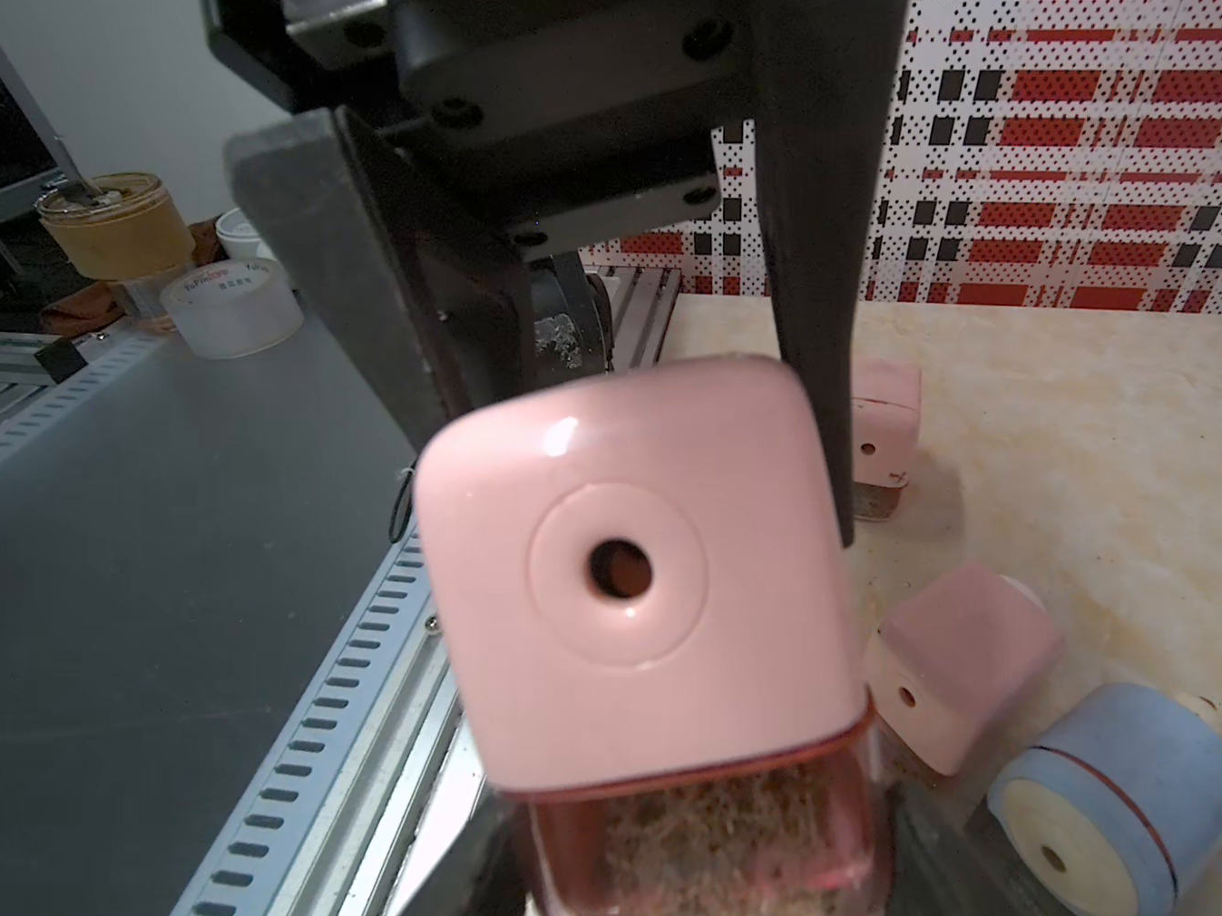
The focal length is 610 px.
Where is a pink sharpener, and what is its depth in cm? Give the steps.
Pixel: (966, 640)
Edges: (890, 729), (1017, 583)
Span in the image = √((1017 - 890)² + (729 - 583)²) = 194 px
True span ≈ 8.1 cm
Distance = focal length · true span / span in the image = 610 · 8.1 / 194 = 25.5 cm
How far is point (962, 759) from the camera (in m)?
0.248
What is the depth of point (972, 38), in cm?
50.4
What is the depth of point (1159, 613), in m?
0.351
